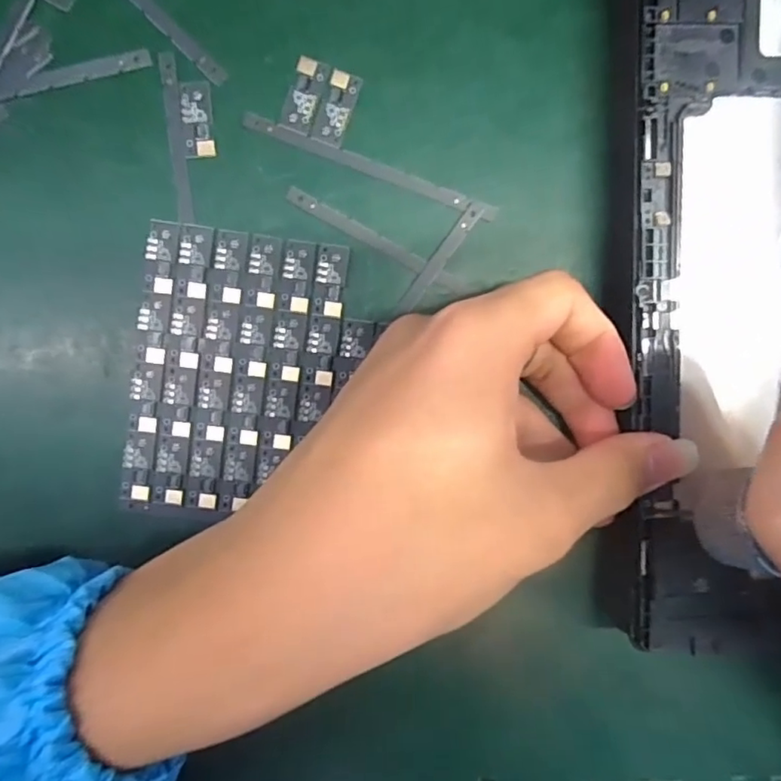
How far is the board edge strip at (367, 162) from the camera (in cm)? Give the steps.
Edge pixels: (243, 117), (496, 215)
Real size ≈ 9.8 cm
Apparent size = √((496 − 243)² + (215 − 117)²) = 271 px
Focal length ≈ 560 px
Distance from the camera = focal length × real size ÷ apparent size = 560 × 9.8 ÷ 271 = 20.3 cm
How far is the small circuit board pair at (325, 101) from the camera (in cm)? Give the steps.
Edge pixels: (332, 67), (307, 136)
Real size ≈ 2.6 cm
Apparent size = √((332 − 307)² + (136 − 67)²) = 73 px
Distance from the camera = focal length × real size ÷ apparent size = 560 × 2.6 ÷ 73 = 19.9 cm
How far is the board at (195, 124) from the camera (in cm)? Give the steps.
Edge pixels: (193, 81), (200, 158)
Real size ≈ 2.7 cm
Apparent size = √((200 − 193)² + (158 − 81)²) = 77 px
Distance from the camera = focal length × real size ÷ apparent size = 560 × 2.7 ÷ 77 = 19.6 cm
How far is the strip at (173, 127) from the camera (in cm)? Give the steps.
Edge pixels: (166, 52), (186, 223)
Real size ≈ 6.1 cm
Apparent size = √((186 − 166)² + (223 − 52)²) = 172 px
Distance from the camera = focal length × real size ÷ apparent size = 560 × 6.1 ÷ 172 = 19.9 cm
